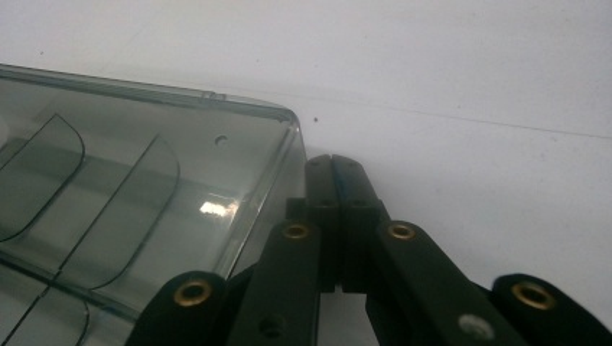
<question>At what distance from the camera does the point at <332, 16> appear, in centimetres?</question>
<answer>20.0 centimetres</answer>
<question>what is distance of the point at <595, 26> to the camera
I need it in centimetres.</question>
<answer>16.3 centimetres</answer>
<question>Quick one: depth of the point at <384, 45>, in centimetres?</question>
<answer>17.8 centimetres</answer>
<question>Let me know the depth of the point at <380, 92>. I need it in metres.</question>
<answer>0.158 metres</answer>
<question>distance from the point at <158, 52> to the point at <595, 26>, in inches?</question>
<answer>9.9 inches</answer>
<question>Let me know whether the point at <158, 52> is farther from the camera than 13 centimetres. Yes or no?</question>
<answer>Yes</answer>
